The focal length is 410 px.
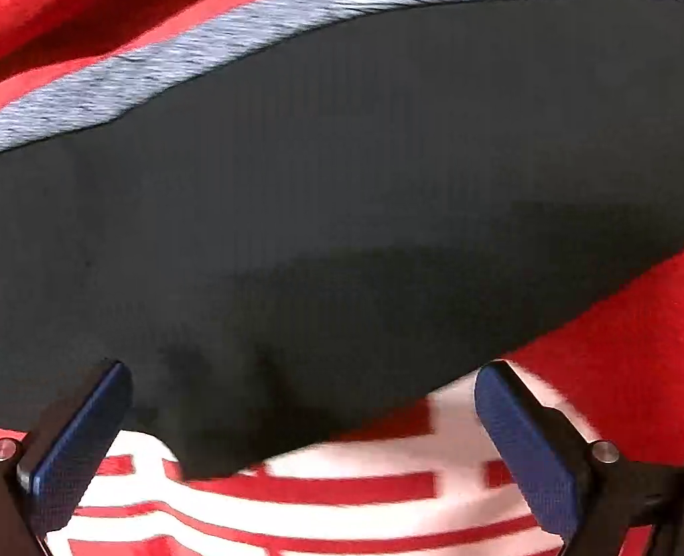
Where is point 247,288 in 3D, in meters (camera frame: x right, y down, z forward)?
(-0.043, 0.005, 0.184)

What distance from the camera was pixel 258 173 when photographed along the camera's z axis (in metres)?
0.191

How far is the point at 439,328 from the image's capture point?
0.175 metres

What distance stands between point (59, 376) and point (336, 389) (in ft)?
0.499

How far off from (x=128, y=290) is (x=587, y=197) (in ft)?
0.774

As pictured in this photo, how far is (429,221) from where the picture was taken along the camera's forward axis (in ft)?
0.593

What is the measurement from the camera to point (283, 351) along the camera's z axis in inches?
7.02

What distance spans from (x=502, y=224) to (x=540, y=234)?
0.020 m

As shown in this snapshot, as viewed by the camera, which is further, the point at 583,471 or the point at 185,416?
the point at 185,416

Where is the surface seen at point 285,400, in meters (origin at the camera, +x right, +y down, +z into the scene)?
(-0.024, 0.054, 0.175)

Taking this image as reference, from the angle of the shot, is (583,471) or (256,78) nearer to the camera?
(583,471)

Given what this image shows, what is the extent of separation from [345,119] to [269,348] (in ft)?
0.371

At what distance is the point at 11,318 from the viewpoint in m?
0.192

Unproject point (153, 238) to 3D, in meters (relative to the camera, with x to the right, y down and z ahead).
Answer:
(-0.095, -0.019, 0.194)

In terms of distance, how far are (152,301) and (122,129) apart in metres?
0.103

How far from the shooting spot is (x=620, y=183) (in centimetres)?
17.8

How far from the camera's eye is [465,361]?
17.3 centimetres

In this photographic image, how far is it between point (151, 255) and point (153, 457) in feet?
0.339

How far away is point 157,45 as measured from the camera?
209mm

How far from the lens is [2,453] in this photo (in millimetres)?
61

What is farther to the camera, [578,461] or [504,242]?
[504,242]
